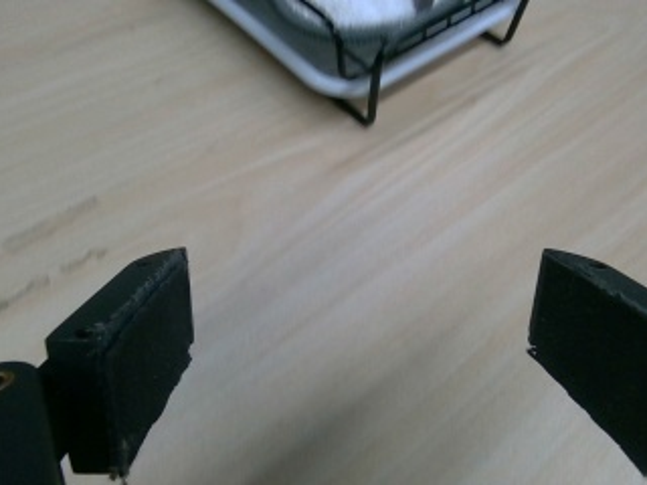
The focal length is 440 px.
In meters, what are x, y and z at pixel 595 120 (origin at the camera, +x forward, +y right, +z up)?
(0.222, 0.139, 0.062)

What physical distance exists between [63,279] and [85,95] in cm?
10.7

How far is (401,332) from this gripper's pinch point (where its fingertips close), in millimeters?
58

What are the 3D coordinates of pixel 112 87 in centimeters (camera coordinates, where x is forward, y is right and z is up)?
(22.7, -11.0, 8.0)

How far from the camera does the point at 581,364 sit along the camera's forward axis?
0.270ft

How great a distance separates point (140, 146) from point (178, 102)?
0.109 feet

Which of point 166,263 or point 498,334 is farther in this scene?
point 498,334

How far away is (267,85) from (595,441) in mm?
209

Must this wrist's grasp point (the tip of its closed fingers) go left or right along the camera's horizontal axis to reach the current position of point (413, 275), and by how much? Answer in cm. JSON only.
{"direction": "right", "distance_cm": 2.6}

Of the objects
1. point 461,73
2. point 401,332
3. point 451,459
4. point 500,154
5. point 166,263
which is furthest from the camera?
point 461,73

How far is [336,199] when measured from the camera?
19.3cm

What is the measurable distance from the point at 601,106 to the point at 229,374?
22.6 centimetres

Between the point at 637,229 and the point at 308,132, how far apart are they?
0.153 m

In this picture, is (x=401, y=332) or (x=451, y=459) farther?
(x=401, y=332)

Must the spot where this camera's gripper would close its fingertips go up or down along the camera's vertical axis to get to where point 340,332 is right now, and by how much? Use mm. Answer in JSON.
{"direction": "down", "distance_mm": 26}

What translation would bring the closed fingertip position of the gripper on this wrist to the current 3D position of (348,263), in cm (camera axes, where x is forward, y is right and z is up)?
(6.3, 0.0, -0.1)

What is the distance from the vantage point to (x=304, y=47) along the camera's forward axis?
19.7 centimetres

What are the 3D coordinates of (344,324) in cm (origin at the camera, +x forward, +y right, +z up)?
(16.3, 0.8, -3.0)

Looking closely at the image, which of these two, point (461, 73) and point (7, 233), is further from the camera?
point (461, 73)

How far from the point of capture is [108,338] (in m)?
0.065

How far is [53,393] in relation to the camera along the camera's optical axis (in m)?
0.064

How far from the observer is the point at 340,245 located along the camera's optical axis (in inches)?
7.11

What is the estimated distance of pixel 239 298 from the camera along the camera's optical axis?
0.551 ft

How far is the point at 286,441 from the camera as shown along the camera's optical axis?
143 mm

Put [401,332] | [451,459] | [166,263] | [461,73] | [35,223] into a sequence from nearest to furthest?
[166,263]
[451,459]
[401,332]
[35,223]
[461,73]

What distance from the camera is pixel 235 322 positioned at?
0.163 meters

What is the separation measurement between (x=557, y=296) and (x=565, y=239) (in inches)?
4.44
